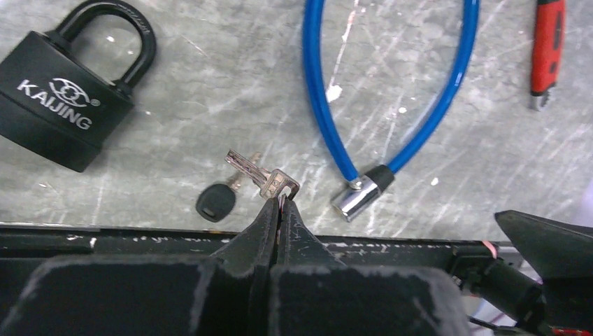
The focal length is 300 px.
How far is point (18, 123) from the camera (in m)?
0.140
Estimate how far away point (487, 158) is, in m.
0.370
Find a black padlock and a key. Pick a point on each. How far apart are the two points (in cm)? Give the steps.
Black padlock: pixel (64, 108), depth ~ 14.8 cm
Key: pixel (215, 204), depth ~ 22.4 cm
Offset across the image ~ 7.8 cm
Depth offset = 22.4 - 14.8 = 7.6 cm
Total distance = sqrt(offset across the image**2 + depth offset**2) = sqrt(7.8**2 + 7.6**2) = 10.9 cm
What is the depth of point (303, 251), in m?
0.083
